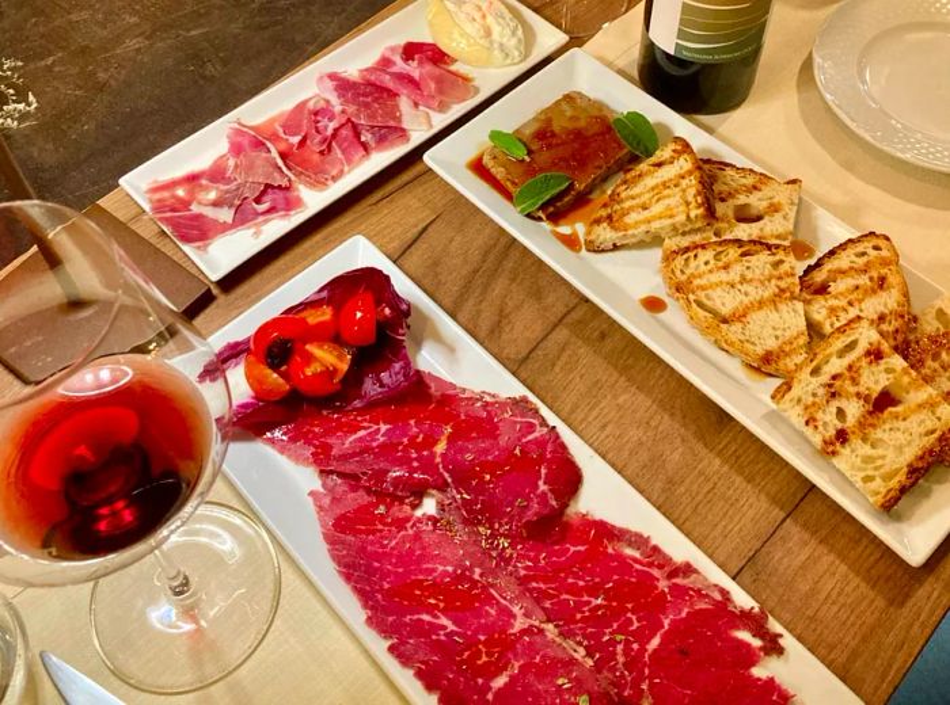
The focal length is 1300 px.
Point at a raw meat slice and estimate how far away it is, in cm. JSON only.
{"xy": [439, 452], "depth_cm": 58.9}
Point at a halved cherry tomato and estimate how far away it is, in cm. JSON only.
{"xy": [318, 368], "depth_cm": 59.8}
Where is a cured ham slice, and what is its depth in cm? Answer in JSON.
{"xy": [225, 193], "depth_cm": 68.3}
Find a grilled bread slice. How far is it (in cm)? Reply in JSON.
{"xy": [743, 300], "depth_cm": 62.0}
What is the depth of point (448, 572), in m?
0.561
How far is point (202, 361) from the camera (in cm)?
49.4
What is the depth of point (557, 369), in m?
0.629
